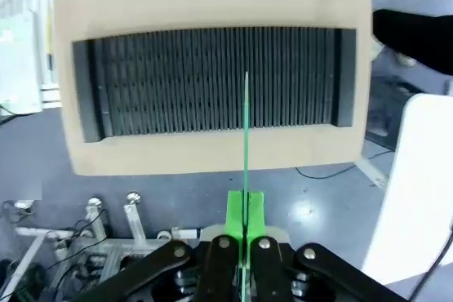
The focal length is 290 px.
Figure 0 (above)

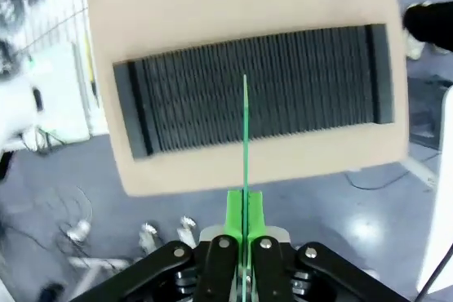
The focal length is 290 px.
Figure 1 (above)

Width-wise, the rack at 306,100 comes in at 175 mm.
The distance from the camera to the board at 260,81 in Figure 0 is 492 mm.
